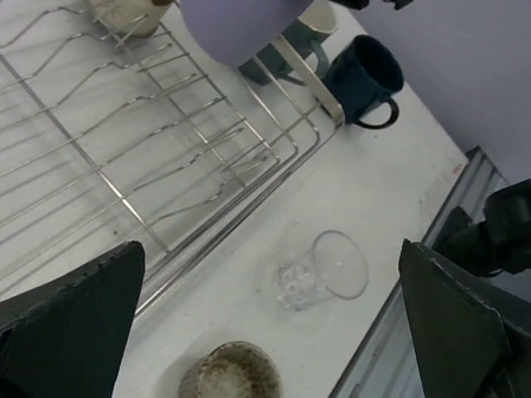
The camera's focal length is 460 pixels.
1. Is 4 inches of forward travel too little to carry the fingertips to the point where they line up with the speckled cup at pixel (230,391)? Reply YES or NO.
NO
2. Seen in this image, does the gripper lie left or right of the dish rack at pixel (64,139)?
right
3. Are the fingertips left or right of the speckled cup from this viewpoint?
right
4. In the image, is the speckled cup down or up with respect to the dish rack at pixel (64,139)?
down
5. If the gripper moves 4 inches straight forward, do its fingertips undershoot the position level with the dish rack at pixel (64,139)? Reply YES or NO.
YES
